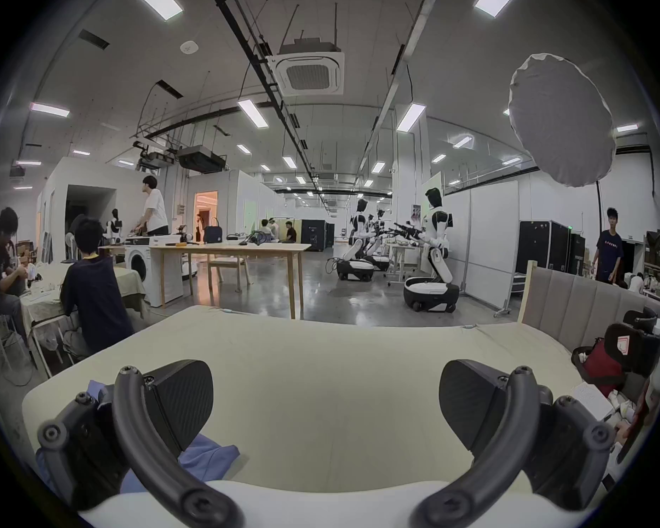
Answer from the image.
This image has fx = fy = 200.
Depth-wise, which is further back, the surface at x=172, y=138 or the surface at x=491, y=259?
the surface at x=172, y=138
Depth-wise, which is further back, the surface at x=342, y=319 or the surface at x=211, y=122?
the surface at x=211, y=122
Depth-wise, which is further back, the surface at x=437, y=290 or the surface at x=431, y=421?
the surface at x=437, y=290
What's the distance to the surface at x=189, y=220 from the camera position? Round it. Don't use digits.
six hundred twenty-five centimetres
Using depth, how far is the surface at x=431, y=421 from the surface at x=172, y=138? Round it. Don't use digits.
eight hundred twenty-seven centimetres
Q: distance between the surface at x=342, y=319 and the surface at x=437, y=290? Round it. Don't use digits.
one hundred eighteen centimetres
